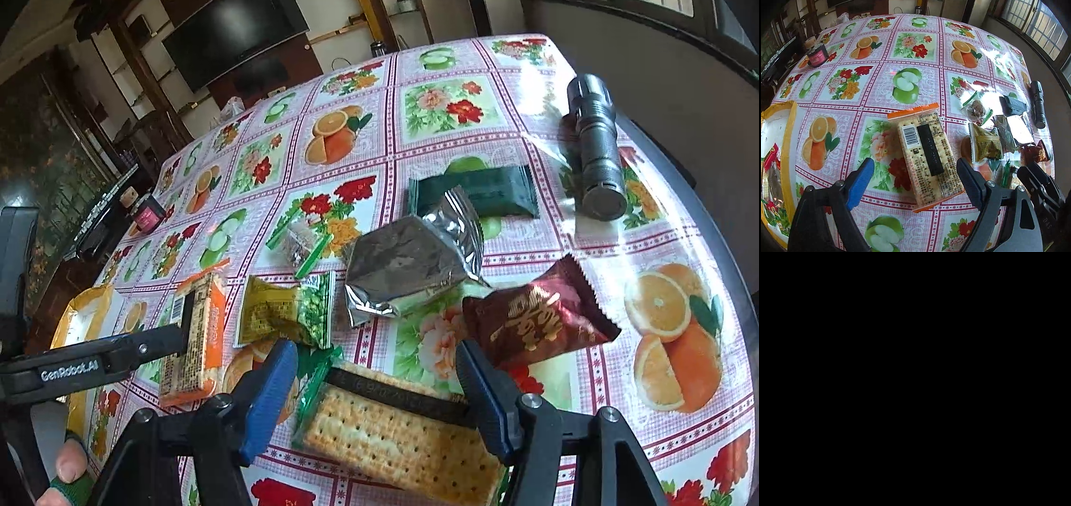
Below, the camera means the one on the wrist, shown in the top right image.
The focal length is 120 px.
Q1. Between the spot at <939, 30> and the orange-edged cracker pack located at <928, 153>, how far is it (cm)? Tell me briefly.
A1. Straight line: 30.8 cm.

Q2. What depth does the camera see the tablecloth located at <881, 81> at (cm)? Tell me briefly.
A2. Depth: 18.6 cm.

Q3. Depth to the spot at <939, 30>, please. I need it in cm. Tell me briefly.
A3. About 23.1 cm from the camera.

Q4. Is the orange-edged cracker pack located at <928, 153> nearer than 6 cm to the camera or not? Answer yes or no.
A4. no

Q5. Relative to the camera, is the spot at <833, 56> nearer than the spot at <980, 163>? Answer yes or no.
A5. no

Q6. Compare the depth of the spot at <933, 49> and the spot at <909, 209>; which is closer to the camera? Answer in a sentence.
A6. The spot at <909, 209> is the nearer one.

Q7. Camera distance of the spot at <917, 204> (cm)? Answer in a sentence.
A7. It's 10.6 cm away.

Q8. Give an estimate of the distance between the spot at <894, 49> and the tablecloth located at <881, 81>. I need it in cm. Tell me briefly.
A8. 10.3 cm or so.

